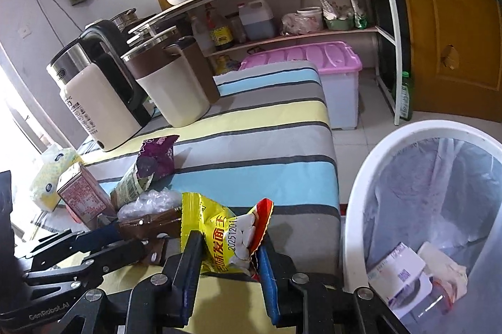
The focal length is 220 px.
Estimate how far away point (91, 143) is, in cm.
47.3
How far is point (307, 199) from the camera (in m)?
0.16
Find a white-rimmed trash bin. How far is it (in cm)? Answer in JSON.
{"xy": [413, 190], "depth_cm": 17.2}
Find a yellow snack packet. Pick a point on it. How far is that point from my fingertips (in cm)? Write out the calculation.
Where the fingertips would meet: at (228, 243), depth ≈ 12.9 cm
Yellow snack packet: at (233, 237), depth ≈ 10.6 cm
Ahead = object depth − fingertip depth = 10.6 − 12.9 = -2.3 cm
Right of the fingertips ≈ 0.2 cm
Down from the fingertips ≈ -1.0 cm
Total distance = √(ahead² + right² + down²) = √((-2.3)² + 0.2² + (-1.0)²) = 2.5 cm
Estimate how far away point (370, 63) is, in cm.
91.6
